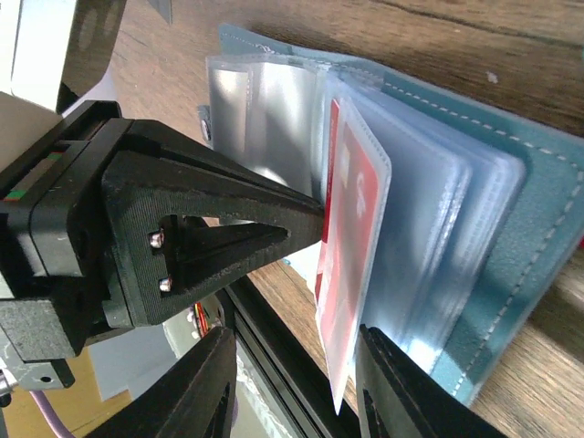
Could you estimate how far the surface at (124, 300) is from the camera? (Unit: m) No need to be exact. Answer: 0.13m
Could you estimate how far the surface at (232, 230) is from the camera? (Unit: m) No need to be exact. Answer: 0.16m
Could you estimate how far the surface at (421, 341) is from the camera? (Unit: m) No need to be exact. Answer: 0.10m
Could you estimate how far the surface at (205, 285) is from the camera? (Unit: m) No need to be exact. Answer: 0.14m
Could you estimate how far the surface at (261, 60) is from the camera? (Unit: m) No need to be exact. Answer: 0.12m
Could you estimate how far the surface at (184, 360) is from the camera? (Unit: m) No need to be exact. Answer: 0.07m
